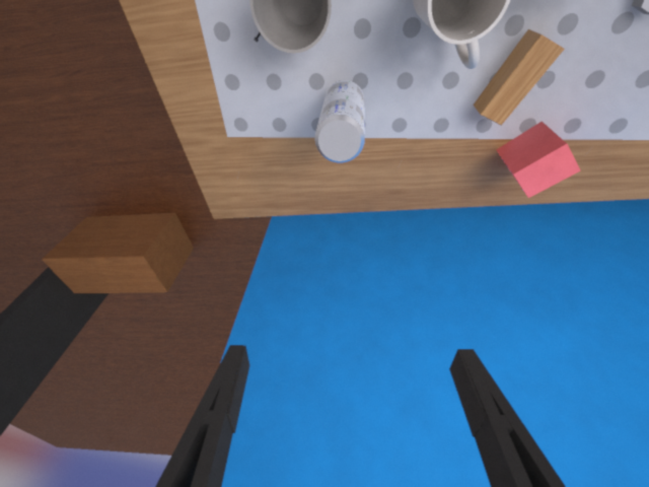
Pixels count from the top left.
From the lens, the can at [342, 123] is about 32 cm away.
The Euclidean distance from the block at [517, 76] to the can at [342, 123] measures 22 cm.
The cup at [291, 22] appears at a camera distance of 38 cm.
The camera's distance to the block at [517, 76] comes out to 37 cm.
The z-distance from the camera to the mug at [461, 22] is 33 cm.
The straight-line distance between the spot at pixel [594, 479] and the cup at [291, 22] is 71 cm.
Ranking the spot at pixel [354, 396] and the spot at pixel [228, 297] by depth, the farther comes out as the spot at pixel [228, 297].
